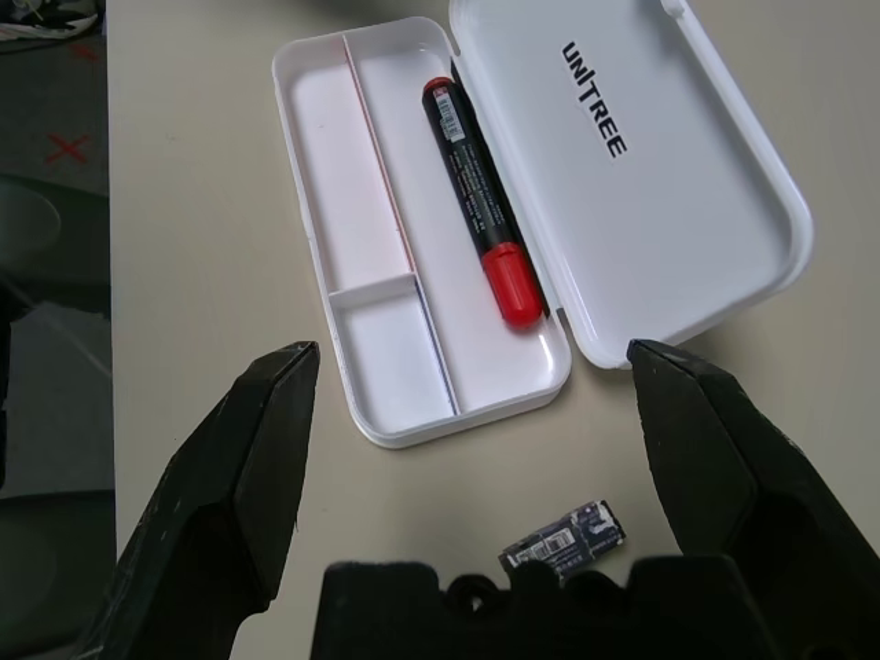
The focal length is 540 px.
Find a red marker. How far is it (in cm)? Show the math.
Pixel: (477, 193)
Opposite edges: (463, 211), (502, 196)
Span in pixels = √((502 − 463)² + (211 − 196)²) = 42 px
Real span ≈ 1.7 cm
Depth = focal length × real span / span in pixels = 540 × 1.7 / 42 = 21.9 cm
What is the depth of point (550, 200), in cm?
22.2
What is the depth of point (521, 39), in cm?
23.0
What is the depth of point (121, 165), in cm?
25.0
